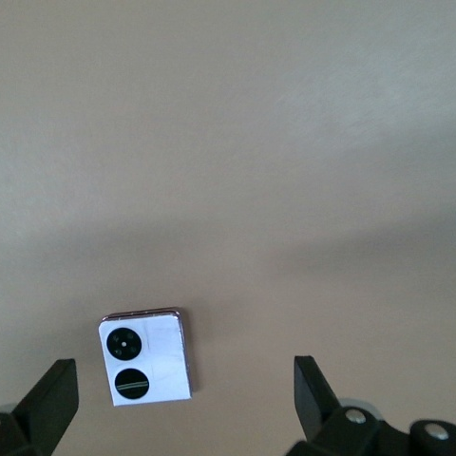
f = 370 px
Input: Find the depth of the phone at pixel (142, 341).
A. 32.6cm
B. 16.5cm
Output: A. 32.6cm
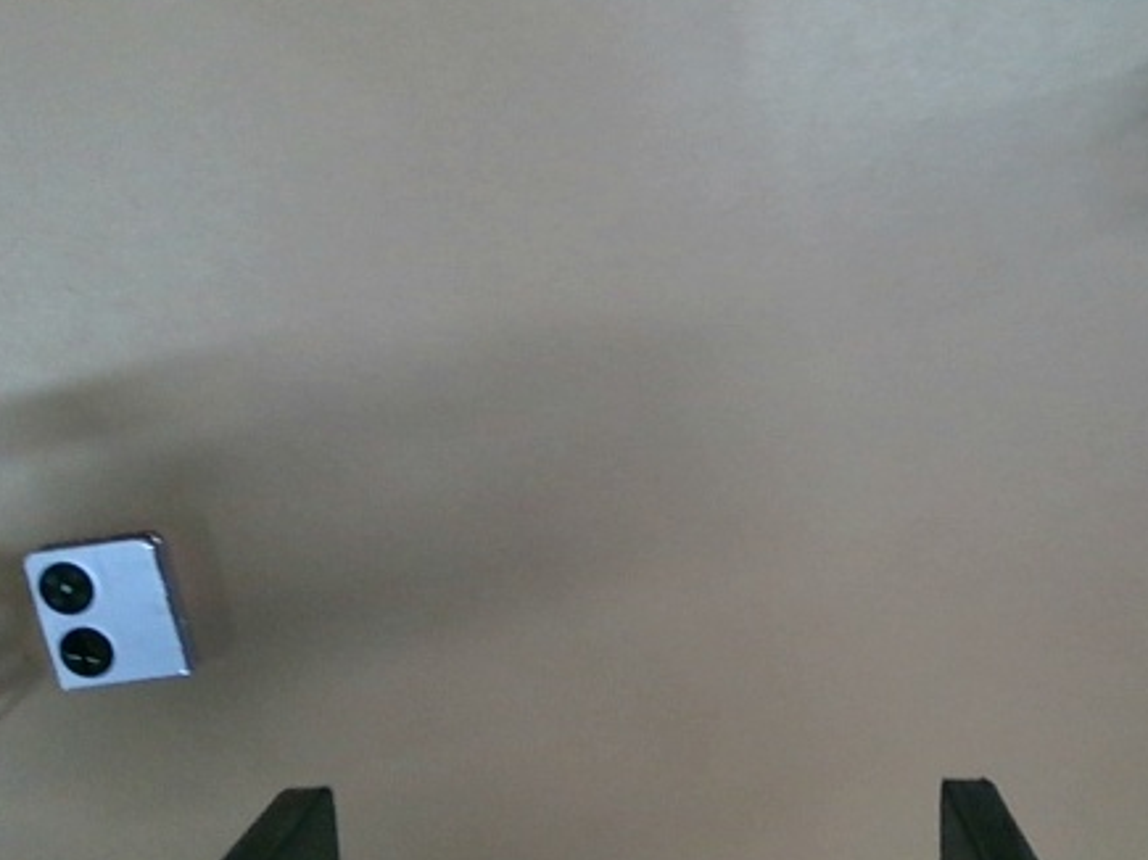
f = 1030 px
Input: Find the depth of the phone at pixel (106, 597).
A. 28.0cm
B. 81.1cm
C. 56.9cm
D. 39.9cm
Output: C. 56.9cm
